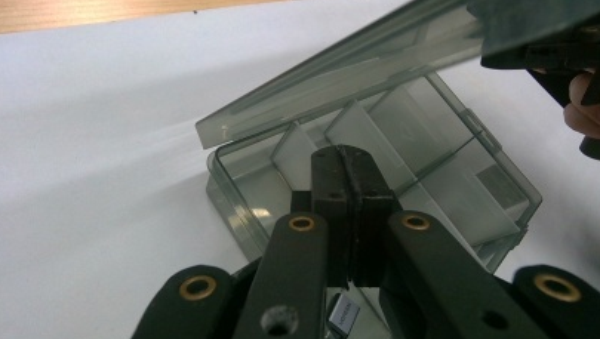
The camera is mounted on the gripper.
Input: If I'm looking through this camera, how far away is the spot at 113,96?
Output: 18.2 centimeters, roughly.
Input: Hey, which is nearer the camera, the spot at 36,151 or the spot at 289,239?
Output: The spot at 289,239 is the nearer one.
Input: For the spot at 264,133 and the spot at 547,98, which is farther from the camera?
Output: Probably the spot at 547,98.
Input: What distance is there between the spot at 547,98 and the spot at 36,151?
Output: They're about 51.7 centimeters apart.
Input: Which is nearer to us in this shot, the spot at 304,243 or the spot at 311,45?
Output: the spot at 304,243
